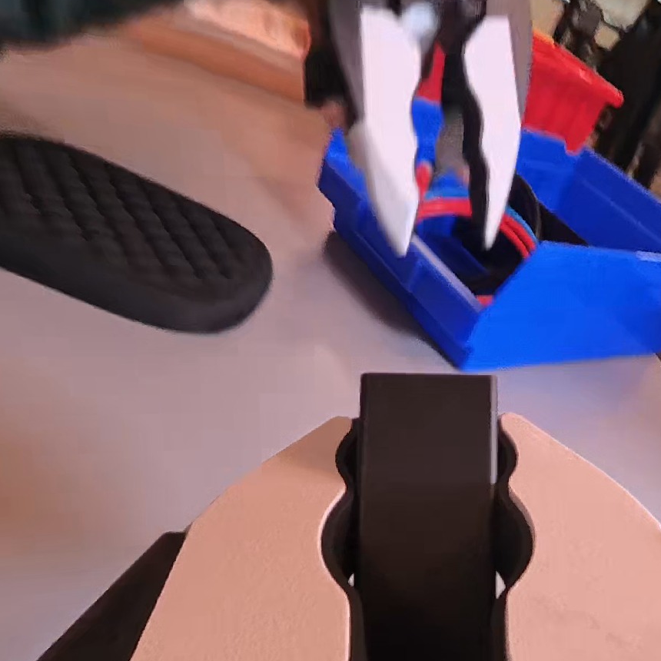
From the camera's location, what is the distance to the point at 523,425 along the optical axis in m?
0.115

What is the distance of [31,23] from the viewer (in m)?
0.392

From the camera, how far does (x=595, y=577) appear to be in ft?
0.246

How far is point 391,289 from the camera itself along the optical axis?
0.471 m

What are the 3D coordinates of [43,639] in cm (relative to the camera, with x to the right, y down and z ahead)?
(-9.0, 10.1, 19.8)

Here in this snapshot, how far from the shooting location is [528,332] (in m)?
0.413

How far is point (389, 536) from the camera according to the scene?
97 mm

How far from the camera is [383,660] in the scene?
0.093m

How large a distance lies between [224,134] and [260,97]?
0.147 m

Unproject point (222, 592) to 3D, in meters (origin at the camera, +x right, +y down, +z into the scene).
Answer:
(-0.014, 0.036, 0.081)

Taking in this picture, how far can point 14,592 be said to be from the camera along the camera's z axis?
0.209m

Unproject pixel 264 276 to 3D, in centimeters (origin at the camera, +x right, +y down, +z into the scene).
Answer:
(-3.4, -2.5, 40.7)

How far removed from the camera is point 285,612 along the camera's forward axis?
0.076 meters
